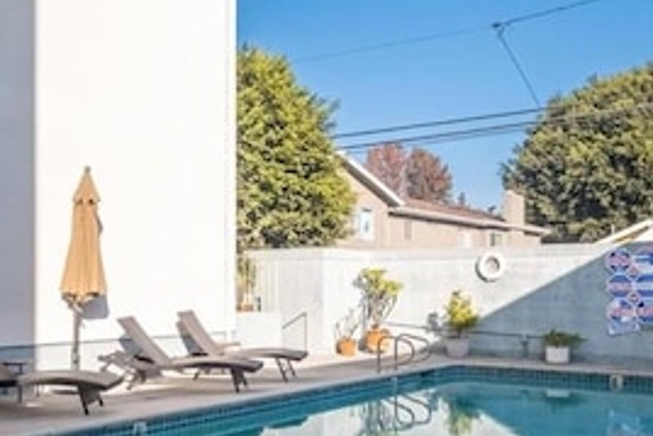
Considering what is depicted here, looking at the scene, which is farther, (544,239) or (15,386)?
(544,239)

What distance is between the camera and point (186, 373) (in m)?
12.2

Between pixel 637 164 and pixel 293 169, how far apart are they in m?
14.6

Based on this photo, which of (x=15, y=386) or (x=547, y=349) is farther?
(x=547, y=349)

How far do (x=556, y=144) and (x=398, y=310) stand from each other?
59.5 ft

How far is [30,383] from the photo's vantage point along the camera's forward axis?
26.8 feet

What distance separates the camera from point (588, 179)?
30855 millimetres

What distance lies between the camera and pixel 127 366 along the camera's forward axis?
35.3 ft

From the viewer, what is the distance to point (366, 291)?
642 inches

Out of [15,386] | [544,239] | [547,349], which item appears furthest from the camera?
[544,239]

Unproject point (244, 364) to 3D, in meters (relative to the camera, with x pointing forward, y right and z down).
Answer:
(10.52, -1.08, 1.92)

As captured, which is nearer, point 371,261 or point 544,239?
point 371,261

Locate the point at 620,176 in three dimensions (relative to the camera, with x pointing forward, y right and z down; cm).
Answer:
(3038, 1038, -137)

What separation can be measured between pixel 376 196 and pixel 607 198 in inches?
368

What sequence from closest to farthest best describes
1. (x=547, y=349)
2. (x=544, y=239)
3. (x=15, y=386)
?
1. (x=15, y=386)
2. (x=547, y=349)
3. (x=544, y=239)

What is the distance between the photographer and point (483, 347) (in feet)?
51.1

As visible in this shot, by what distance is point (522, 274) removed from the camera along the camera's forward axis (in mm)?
15334

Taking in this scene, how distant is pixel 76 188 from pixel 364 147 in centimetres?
1466

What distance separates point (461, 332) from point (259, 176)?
736 centimetres

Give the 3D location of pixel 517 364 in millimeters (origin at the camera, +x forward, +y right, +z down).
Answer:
(13905, 3191, 2490)

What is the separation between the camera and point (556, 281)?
592 inches

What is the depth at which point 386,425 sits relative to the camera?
977 cm

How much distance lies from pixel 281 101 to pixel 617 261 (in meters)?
9.70
